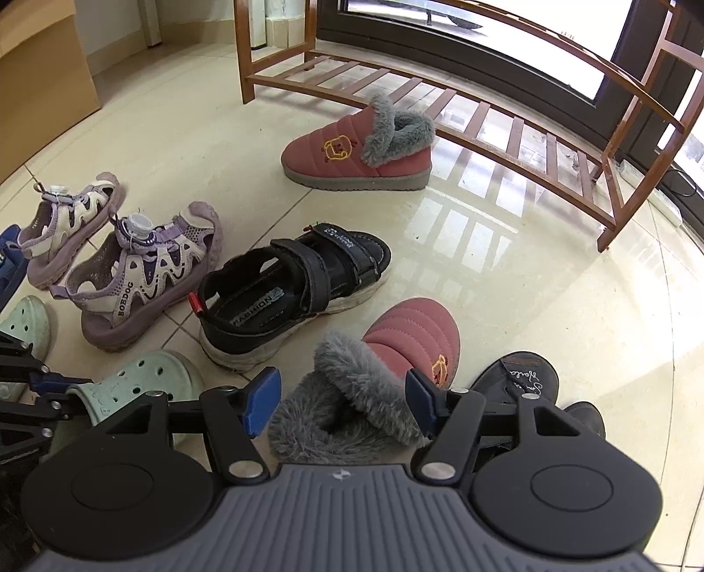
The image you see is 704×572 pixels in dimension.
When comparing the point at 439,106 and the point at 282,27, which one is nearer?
the point at 439,106

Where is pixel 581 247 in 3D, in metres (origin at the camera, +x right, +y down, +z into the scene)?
(0.356, -0.073, 0.392)

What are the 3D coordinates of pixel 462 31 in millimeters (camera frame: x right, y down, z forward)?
(617, -1374, 1205)

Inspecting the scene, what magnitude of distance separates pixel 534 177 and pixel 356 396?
404 millimetres

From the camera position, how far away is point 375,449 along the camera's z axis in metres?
0.173

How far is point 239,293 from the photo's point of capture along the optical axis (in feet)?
0.939

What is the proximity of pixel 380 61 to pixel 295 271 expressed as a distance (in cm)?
75.8

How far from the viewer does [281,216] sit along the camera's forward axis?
0.374m

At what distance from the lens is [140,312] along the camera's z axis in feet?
0.889

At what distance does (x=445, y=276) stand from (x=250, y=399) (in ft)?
0.961

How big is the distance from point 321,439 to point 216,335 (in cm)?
11.2

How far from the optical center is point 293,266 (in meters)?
0.236

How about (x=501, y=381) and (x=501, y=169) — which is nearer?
(x=501, y=381)

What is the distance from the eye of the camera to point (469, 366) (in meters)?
0.293

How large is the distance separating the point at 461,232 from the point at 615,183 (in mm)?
325

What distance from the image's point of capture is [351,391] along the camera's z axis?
0.173m

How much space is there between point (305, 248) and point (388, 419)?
0.143m

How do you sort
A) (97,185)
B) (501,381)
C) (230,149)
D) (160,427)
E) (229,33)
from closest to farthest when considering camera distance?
(160,427)
(501,381)
(97,185)
(230,149)
(229,33)

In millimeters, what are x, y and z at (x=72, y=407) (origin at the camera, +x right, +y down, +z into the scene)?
(-198, 82, 168)

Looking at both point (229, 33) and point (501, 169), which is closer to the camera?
point (501, 169)

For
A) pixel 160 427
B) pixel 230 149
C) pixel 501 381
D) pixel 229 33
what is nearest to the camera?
pixel 160 427

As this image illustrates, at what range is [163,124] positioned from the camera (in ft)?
1.618

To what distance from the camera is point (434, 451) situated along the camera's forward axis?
0.204 ft
